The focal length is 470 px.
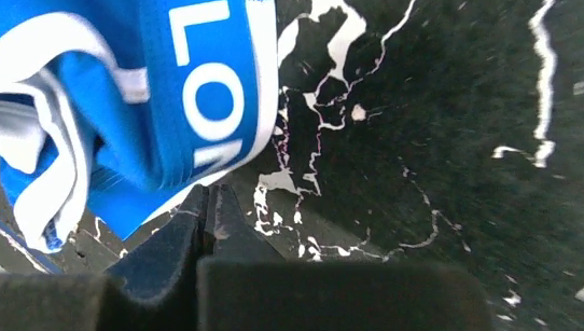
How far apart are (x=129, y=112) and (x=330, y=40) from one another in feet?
0.18

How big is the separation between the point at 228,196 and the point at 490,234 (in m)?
0.07

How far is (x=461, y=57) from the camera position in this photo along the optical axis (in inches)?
4.28

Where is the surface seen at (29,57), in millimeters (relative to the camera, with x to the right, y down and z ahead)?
(-60, -25, 100)

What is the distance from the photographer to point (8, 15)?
9.6cm

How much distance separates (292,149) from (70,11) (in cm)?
7.4

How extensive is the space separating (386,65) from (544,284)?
0.231 ft

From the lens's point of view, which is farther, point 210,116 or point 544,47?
point 210,116

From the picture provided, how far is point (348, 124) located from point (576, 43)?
0.178 ft

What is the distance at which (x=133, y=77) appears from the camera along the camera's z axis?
117mm

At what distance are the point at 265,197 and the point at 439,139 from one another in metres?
0.06

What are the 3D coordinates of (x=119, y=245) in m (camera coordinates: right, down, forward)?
(-0.088, 0.040, 0.230)

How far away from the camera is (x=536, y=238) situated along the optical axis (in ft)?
0.41

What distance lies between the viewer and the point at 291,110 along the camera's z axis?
13.7 cm

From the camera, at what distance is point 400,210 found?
0.456 ft

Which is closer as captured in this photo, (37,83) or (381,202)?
(37,83)

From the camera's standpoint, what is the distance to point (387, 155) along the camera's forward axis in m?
0.13

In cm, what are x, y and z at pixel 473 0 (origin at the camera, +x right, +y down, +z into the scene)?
(3.8, -3.5, 10.1)

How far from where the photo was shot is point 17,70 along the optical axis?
0.10 metres

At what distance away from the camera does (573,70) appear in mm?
101
